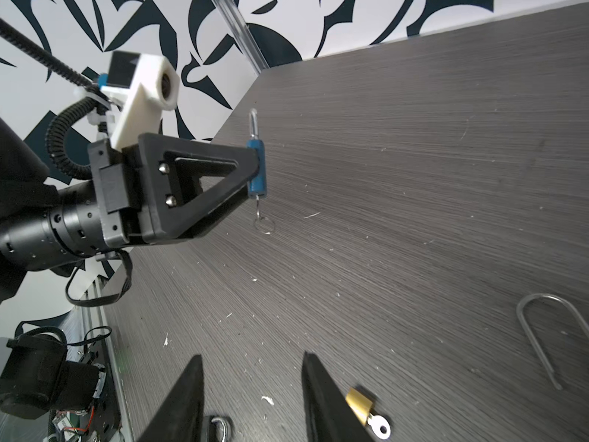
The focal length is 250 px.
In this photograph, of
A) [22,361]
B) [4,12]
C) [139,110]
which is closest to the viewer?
[139,110]

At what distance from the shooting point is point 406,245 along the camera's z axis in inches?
11.07

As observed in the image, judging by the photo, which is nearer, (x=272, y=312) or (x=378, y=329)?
(x=378, y=329)

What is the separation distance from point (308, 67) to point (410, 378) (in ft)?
1.931

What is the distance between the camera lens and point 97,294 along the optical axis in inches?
21.59

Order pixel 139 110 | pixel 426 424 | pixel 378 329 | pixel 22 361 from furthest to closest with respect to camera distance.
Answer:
pixel 22 361
pixel 378 329
pixel 426 424
pixel 139 110

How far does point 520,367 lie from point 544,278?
67 mm

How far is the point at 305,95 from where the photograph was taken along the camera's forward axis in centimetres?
53.7

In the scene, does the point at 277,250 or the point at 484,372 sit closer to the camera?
the point at 484,372

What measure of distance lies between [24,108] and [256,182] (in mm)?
606

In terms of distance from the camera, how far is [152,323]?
16.00 inches

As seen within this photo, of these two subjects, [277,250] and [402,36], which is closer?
[277,250]

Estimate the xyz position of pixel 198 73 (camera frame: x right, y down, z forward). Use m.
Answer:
(-0.266, -0.377, 0.652)

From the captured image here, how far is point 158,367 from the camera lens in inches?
13.81

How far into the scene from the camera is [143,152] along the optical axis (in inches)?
5.87

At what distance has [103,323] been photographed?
47.8cm

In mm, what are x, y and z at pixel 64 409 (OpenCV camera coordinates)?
(-346, 267, 323)

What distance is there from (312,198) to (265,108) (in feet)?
1.058

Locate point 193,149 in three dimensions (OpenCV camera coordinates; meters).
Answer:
(-0.069, -0.045, 0.162)

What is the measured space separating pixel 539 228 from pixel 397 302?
124 millimetres

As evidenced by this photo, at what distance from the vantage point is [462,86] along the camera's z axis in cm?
35.7

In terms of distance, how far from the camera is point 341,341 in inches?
10.23

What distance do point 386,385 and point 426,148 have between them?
250 mm
